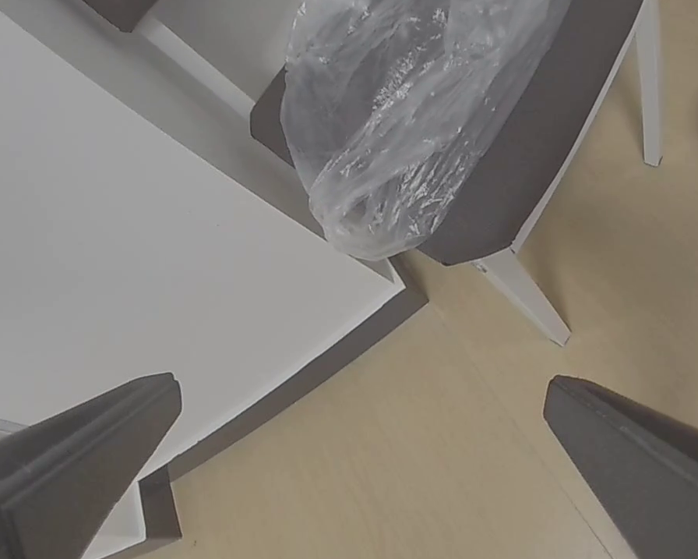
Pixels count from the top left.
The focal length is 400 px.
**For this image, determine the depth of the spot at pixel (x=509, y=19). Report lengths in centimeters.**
Maybe 22.0 cm.

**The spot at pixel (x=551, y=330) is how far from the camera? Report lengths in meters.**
About 0.491 m from the camera.

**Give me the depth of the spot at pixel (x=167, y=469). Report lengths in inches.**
It's 35.8 in away.

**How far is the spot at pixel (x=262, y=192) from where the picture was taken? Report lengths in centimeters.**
Maybe 44.7 cm.

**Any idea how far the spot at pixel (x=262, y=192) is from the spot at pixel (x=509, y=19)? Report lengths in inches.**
About 12.5 in.

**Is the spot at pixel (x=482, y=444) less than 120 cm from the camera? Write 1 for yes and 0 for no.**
1

